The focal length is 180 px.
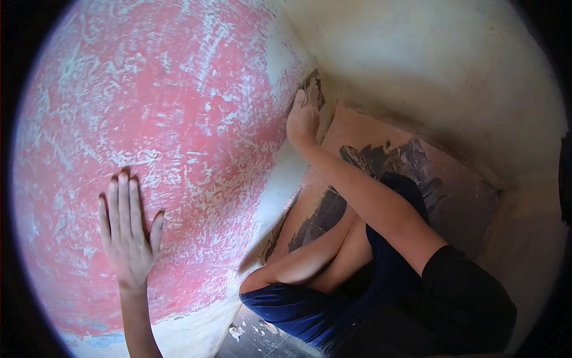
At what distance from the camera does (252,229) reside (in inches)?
19.74

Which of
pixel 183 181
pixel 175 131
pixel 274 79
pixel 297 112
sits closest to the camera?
pixel 175 131

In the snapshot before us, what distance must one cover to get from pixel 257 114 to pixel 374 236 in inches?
14.60

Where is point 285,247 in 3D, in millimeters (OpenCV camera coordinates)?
(-31, 254, 651)

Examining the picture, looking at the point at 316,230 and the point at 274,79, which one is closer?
the point at 274,79

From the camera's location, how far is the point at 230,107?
27.6 cm

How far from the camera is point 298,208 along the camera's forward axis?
2.095ft

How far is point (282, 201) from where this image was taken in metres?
0.575

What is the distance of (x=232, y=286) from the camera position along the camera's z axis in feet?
1.776

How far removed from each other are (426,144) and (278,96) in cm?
47.5

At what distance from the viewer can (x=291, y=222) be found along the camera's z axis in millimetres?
645

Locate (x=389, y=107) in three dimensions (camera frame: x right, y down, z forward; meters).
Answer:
(0.264, -0.198, 0.428)

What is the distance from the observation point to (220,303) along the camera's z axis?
20.47 inches

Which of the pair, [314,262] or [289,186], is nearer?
[314,262]

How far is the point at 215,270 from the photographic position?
429 mm

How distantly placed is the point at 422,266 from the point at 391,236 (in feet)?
0.312

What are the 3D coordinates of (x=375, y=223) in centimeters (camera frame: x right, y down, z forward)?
(15.5, 8.4, 31.7)

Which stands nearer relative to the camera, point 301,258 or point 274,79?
point 274,79

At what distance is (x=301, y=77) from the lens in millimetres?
379

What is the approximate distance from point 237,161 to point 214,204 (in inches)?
3.86

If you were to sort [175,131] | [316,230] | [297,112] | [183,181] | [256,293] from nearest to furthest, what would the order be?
[175,131] → [183,181] → [297,112] → [256,293] → [316,230]

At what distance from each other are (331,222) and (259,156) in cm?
34.5

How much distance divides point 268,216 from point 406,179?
0.393 m
